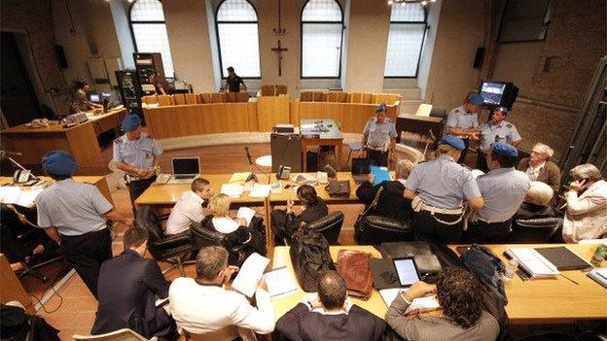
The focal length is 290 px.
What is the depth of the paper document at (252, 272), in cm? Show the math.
Edges: (260, 254), (240, 293)
Physical size: about 32.6 cm
Apparent size = sqrt((260 - 240)^2 + (293 - 254)^2) = 44 px
Depth = focal length * physical size / apparent size = 290 * 32.6 / 44 = 214.9 cm
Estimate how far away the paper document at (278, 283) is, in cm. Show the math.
Edges: (266, 286), (294, 276)
Physical size: about 23.1 cm
Apparent size = sqrt((294 - 266)^2 + (286 - 276)^2) = 30 px
Depth = focal length * physical size / apparent size = 290 * 23.1 / 30 = 223.3 cm
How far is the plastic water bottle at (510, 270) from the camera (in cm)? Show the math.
Edges: (512, 258), (508, 281)
Physical size: about 17.9 cm
Apparent size = sqrt((512 - 508)^2 + (281 - 258)^2) = 23 px
Depth = focal length * physical size / apparent size = 290 * 17.9 / 23 = 225.7 cm
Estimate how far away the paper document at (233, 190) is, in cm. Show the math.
Edges: (220, 188), (243, 191)
Physical size: about 30.2 cm
Apparent size = sqrt((243 - 220)^2 + (191 - 188)^2) = 23 px
Depth = focal length * physical size / apparent size = 290 * 30.2 / 23 = 380.8 cm
